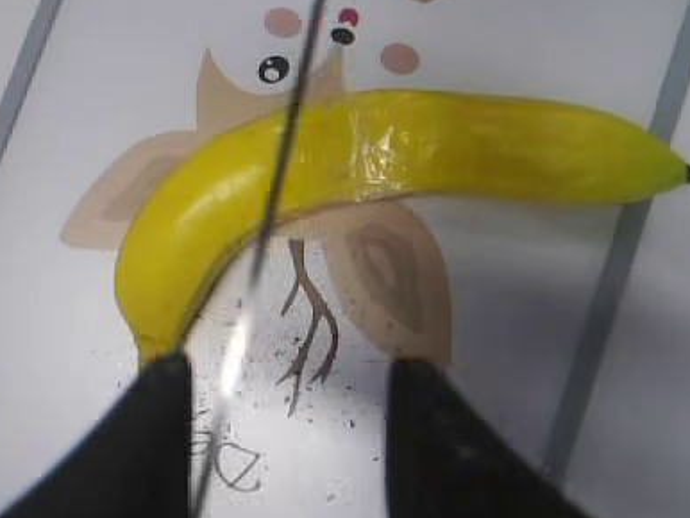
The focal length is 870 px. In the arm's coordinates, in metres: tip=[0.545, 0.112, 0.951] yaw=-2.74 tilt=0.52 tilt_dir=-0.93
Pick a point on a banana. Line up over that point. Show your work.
Banana: pixel (413, 149)
Going straight down, the gripper lands at: (351, 365)
Gap right in the image ≈ 0.021 m
Gap up in the image ≈ 0.066 m
Image right, in the arm's axes = (cos(yaw), sin(yaw)) = (cos(-2.74), sin(-2.74)) = (-0.920, -0.391)
Image up, in the arm's axes = (-sin(yaw), cos(yaw)) = (0.391, -0.920)
Move = gap right * image right + gap up * image up = 0.021 * (-0.920, -0.391) + 0.066 * (0.391, -0.920) = (0.006, -0.069) m
Goal = tip + move = (0.545, 0.112) + (0.006, -0.069) = (0.551, 0.043) m
Length of the move = sqrt(0.006^2 + (-0.069)^2) = 0.069 m
Lined up before the move (within 0.02 m)? 0.069 >= 0.02, so no
